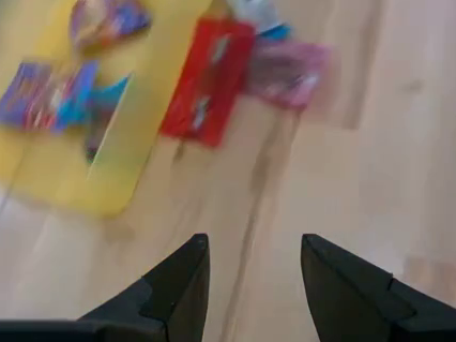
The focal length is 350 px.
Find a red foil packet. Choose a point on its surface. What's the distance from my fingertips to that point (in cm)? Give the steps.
Where the fingertips would meet: pixel (256, 248), depth ≈ 11.0 cm
Red foil packet: pixel (213, 75), depth ≈ 27.5 cm
Ahead = object depth - fingertip depth = 27.5 - 11.0 = 16.5 cm
Right of the fingertips ≈ -1.9 cm
Down from the fingertips ≈ -10.8 cm
Total distance = √(ahead² + right² + down²) = √(16.5² + (-1.9)² + (-10.8)²) = 19.8 cm
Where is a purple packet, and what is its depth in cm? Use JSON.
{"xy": [110, 16], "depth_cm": 31.5}
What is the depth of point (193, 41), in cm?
28.9
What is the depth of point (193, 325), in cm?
8.0
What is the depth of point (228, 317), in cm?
22.7
